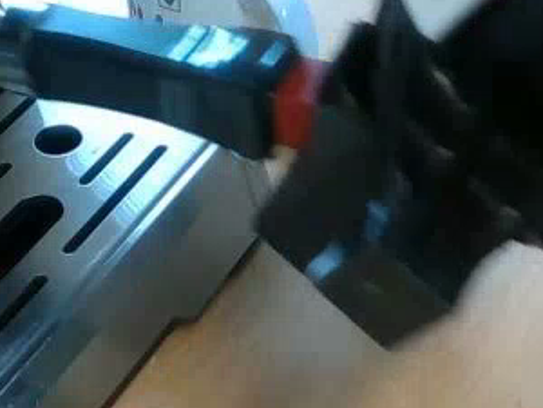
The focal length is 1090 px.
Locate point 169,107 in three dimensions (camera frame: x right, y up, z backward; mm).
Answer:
(-27, 25, -287)

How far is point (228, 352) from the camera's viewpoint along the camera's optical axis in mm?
432

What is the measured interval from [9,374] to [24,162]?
103 mm

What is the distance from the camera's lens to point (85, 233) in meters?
0.40

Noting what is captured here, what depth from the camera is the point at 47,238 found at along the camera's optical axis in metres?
0.40

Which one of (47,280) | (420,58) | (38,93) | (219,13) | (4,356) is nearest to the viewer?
(420,58)

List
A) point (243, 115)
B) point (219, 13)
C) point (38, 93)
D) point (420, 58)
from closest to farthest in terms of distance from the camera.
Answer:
point (420, 58) → point (243, 115) → point (38, 93) → point (219, 13)

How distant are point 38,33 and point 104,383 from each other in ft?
0.45

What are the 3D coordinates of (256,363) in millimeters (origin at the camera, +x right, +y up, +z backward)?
(-6, -63, -428)

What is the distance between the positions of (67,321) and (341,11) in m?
0.30

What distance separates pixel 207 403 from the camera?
414mm

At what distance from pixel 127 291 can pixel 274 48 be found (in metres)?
0.14

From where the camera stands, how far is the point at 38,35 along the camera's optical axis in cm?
29.9

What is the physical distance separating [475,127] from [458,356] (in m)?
0.23

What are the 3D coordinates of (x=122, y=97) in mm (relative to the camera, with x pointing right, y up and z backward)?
(-40, 28, -293)

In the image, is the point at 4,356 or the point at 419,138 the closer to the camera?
the point at 419,138

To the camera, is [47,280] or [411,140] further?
[47,280]

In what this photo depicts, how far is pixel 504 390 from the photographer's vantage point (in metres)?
0.42

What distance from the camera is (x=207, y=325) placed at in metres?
0.44

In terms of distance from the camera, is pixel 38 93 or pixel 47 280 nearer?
pixel 38 93

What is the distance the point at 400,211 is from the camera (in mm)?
216

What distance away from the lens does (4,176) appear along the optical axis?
16.65 inches

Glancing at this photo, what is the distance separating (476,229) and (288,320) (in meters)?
0.23
